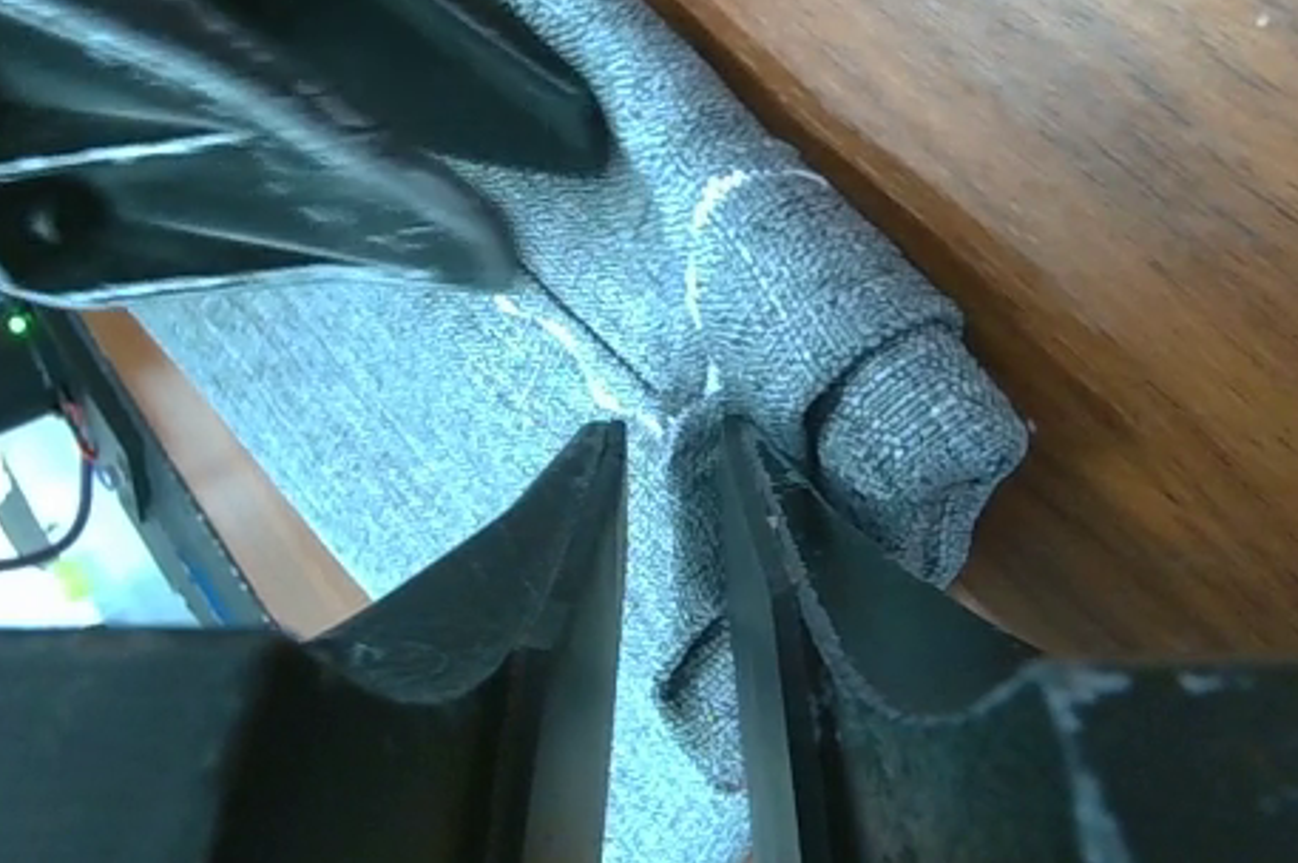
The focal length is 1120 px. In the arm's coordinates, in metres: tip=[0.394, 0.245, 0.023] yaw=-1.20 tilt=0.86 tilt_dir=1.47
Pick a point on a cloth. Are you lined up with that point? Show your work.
Cloth: at (702, 282)
Spot straight below the gripper: (674, 441)
Offset right in the picture ~ 0.005 m
Offset up in the picture ~ 0.027 m
Picture right, in the arm's axes = (cos(yaw), sin(yaw)) = (cos(-1.20), sin(-1.20)) = (0.362, -0.932)
Picture up, in the arm's axes = (-sin(yaw), cos(yaw)) = (0.932, 0.362)
Move = offset right * picture right + offset up * picture up = 0.005 * (0.362, -0.932) + 0.027 * (0.932, 0.362) = (0.027, 0.005) m
Target = tip + move = (0.394, 0.245) + (0.027, 0.005) = (0.421, 0.250) m
Length of the move = sqrt(0.027**2 + 0.005**2) = 0.027 m
Lined up (within 0.02 m)? 0.027 >= 0.02, so no
